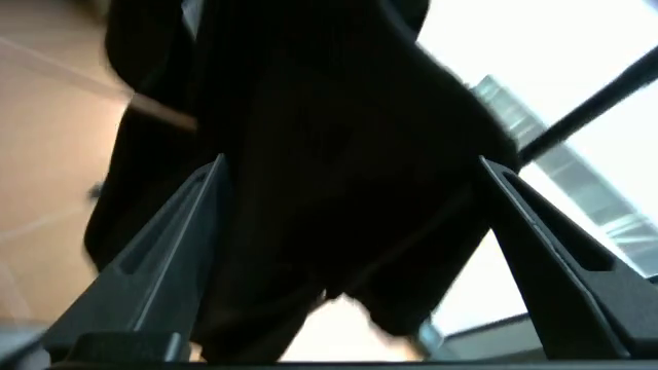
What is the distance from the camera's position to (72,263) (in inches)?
38.26

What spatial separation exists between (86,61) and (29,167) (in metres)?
0.565

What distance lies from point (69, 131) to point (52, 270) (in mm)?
517

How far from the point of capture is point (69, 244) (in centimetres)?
99.4

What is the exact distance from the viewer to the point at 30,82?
119.8cm

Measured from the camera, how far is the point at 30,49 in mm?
1268

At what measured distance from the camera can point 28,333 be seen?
668 millimetres

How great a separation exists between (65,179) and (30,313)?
1.396 feet

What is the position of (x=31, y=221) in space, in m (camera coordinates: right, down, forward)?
(-0.862, 0.102, 0.979)

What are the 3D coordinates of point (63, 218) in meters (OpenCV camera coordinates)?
(-0.802, 0.098, 1.023)

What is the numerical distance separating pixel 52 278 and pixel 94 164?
15.95 inches

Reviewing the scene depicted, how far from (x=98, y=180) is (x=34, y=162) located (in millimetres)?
181

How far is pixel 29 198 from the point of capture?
3.306 ft

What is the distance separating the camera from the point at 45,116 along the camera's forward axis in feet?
3.809

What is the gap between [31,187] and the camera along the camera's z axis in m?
1.026

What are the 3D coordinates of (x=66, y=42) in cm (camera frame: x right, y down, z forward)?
(-106.4, -60.3, 137.1)

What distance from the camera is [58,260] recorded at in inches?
37.73
